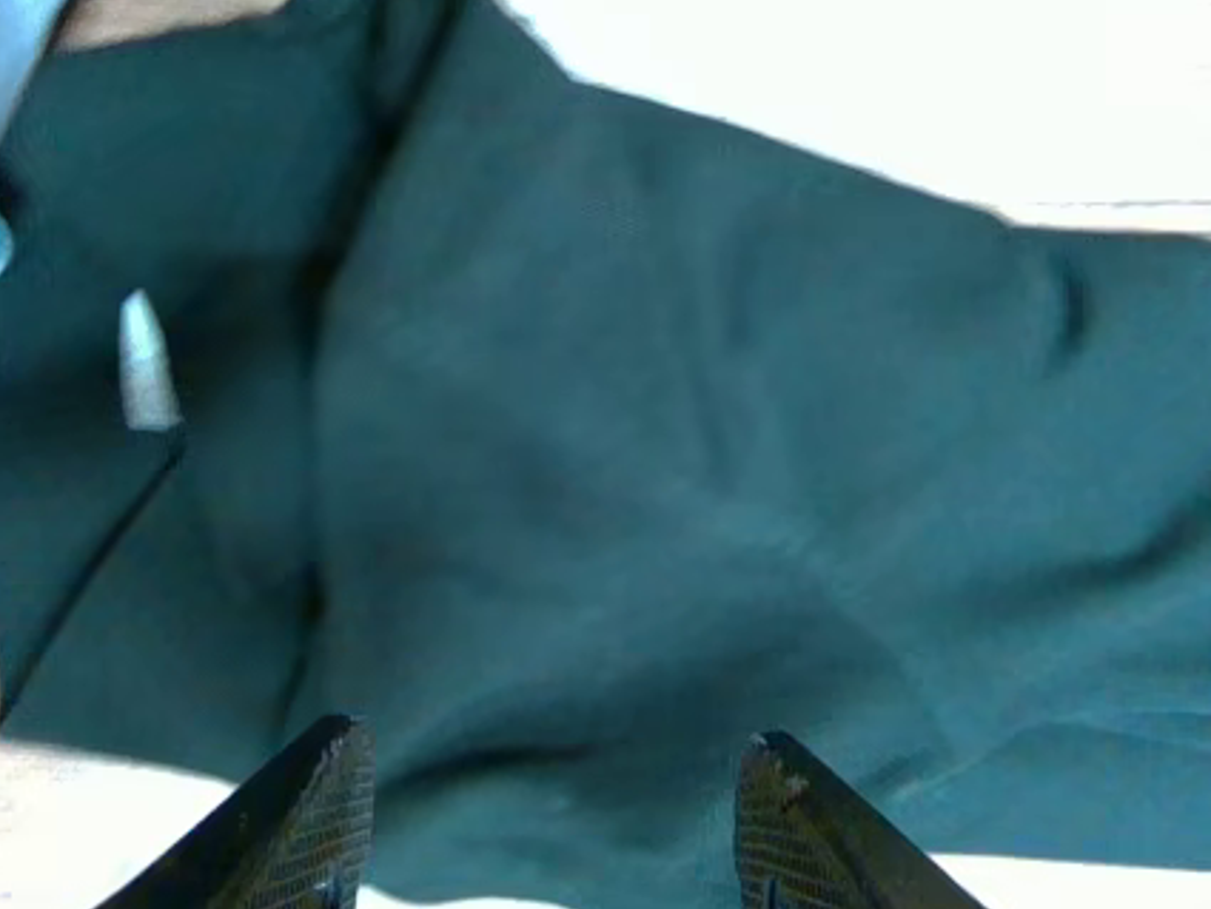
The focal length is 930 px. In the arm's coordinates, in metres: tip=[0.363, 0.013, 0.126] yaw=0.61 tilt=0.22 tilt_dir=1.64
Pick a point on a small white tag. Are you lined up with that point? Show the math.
Small white tag: pixel (146, 363)
Going straight down, the gripper lands at: (498, 431)
Error right in the image ≈ -0.079 m
Error up in the image ≈ 0.019 m
Image right, in the arm's axes = (cos(yaw), sin(yaw)) = (cos(0.61), sin(0.61)) = (0.820, 0.573)
Image up, in the arm's axes = (-sin(yaw), cos(yaw)) = (-0.573, 0.820)
Move = error right * image right + error up * image up = -0.079 * (0.820, 0.573) + 0.019 * (-0.573, 0.820) = (-0.076, -0.030) m
Target = tip + move = (0.363, 0.013) + (-0.076, -0.030) = (0.287, -0.017) m
Distance to move = sqrt((-0.076)^2 + (-0.030)^2) = 0.082 m
Lined up (within 0.02 m)? 0.082 >= 0.02, so no
